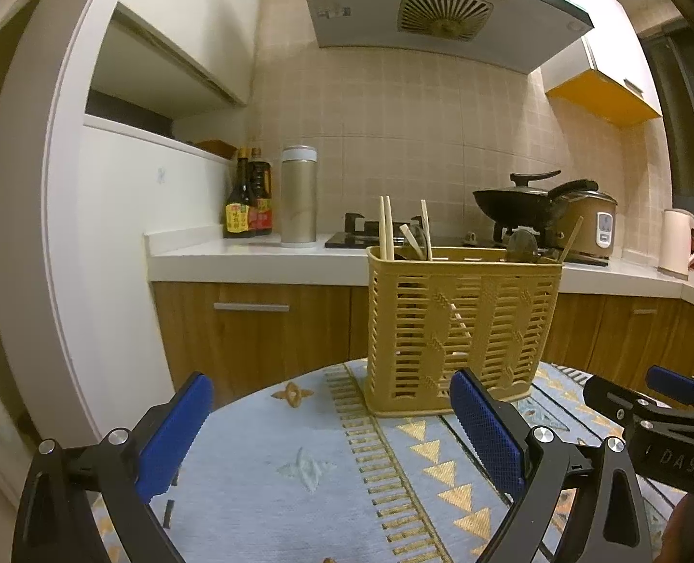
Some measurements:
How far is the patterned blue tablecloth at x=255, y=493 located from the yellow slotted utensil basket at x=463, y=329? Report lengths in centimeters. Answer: Somewhere around 20.6 centimeters.
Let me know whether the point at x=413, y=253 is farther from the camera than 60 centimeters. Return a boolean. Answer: False
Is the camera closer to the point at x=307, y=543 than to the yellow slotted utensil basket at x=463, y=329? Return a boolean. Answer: True
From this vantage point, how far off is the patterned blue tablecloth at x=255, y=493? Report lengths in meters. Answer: Roughly 0.164 meters from the viewpoint.
